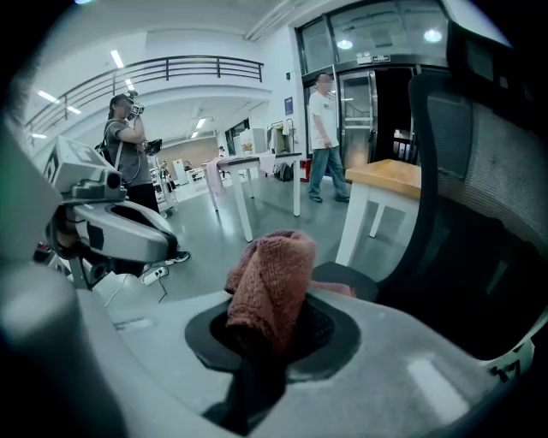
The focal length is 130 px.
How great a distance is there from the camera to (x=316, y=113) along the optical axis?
4.233 feet

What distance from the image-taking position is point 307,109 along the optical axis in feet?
8.34

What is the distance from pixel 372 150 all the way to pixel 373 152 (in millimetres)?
60

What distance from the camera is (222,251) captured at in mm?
1162

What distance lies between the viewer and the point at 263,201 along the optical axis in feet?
6.99

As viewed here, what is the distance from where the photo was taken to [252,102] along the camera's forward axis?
304.8cm

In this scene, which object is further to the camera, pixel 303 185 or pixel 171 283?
pixel 303 185

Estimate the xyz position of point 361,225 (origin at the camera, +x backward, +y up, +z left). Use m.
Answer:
(-0.357, -0.011, -0.266)

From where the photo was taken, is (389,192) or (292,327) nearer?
(292,327)

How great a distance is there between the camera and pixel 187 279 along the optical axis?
893 mm

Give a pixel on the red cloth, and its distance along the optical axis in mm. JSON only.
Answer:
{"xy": [270, 283], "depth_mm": 74}

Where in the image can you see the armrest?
[338,275]

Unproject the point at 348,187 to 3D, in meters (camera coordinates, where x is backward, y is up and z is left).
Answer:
(-2.454, 0.712, -1.514)

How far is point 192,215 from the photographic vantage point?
1.98 meters

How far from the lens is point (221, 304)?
0.07m

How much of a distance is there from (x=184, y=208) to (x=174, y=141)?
16.753 ft

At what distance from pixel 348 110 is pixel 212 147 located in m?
6.00

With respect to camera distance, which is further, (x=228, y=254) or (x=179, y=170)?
(x=179, y=170)

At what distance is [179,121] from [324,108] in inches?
184.48
